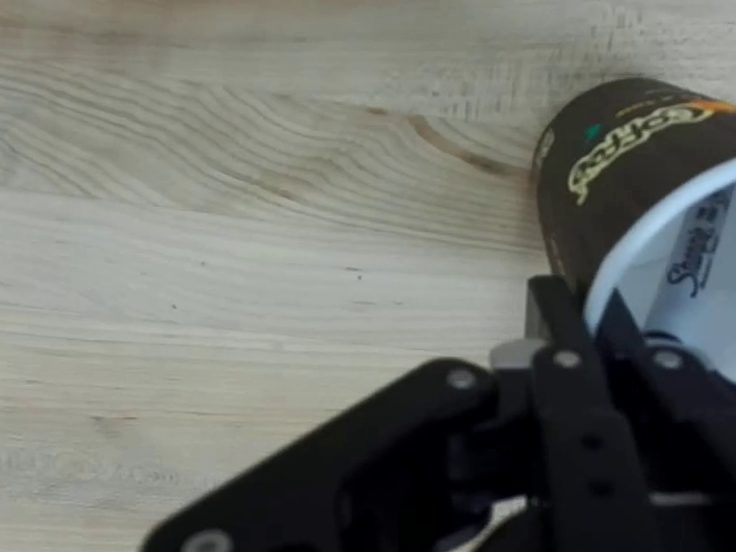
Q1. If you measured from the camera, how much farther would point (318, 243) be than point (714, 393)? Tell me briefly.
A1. In this image, point (318, 243) is behind point (714, 393) by roughly 0.147 meters.

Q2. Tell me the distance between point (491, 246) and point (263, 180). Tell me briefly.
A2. As the crow flies, point (491, 246) to point (263, 180) is 0.079 meters.

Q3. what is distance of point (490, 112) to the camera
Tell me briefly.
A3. The camera sees point (490, 112) at a depth of 0.239 meters.

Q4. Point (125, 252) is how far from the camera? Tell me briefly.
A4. Relative to the camera, point (125, 252) sits at a depth of 0.265 meters.

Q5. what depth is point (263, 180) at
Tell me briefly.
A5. The estimated depth of point (263, 180) from the camera is 0.252 meters.

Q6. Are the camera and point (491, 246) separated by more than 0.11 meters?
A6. Yes

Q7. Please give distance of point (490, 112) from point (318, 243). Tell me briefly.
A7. The direct distance between point (490, 112) and point (318, 243) works out to 0.072 meters.

